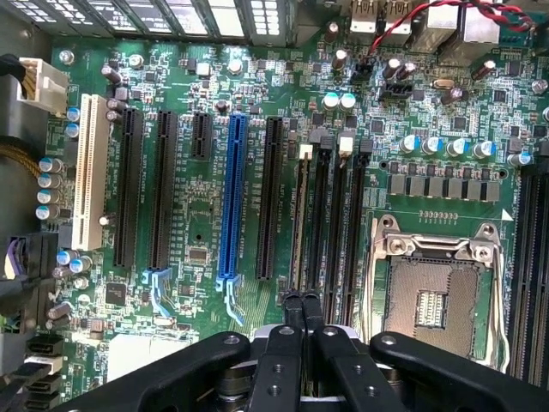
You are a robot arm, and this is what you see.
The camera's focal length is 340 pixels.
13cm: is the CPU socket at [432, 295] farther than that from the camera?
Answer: yes
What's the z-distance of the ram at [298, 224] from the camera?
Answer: Around 19.0cm.
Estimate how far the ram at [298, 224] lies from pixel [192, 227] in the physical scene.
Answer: I'd say 6.1cm.
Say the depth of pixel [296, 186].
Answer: 19.1cm or so.
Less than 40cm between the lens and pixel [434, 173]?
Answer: yes
